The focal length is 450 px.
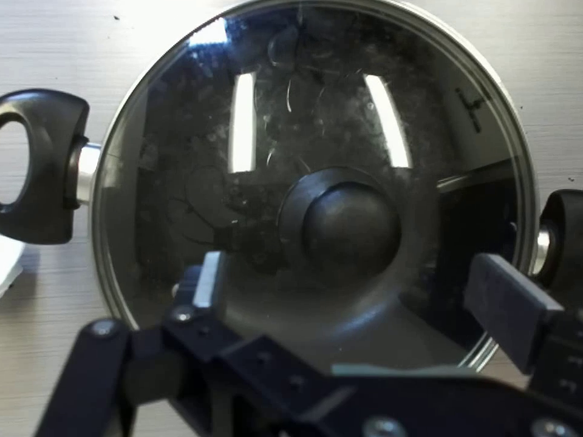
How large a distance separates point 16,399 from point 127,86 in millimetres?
268

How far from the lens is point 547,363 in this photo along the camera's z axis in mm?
96

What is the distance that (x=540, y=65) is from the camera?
1.228ft

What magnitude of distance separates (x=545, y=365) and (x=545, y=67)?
0.353 metres

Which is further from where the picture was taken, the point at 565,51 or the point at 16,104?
the point at 565,51

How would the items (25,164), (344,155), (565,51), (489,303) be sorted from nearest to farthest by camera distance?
(489,303)
(344,155)
(25,164)
(565,51)

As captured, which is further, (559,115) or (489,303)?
(559,115)

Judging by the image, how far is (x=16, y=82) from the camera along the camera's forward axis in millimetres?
318

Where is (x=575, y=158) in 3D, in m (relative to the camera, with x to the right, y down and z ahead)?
(0.236, -0.050, 0.388)

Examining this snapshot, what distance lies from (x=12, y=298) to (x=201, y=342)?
30.9cm

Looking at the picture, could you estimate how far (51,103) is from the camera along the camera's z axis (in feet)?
0.757

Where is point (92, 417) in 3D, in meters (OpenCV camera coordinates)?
(-0.037, 0.037, 0.081)

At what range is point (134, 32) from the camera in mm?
325

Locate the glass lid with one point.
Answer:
(262, 200)

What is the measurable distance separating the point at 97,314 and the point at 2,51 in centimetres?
21.1

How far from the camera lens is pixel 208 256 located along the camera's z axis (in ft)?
0.490

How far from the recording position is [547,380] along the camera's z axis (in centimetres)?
9.1

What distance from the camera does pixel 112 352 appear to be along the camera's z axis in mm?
98
